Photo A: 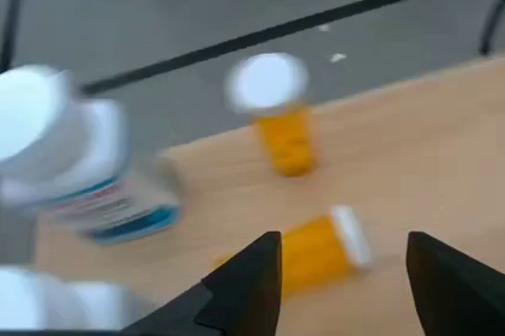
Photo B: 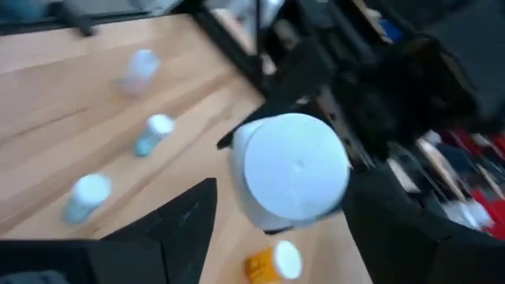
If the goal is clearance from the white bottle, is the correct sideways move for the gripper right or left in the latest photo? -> right
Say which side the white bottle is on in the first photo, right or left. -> left
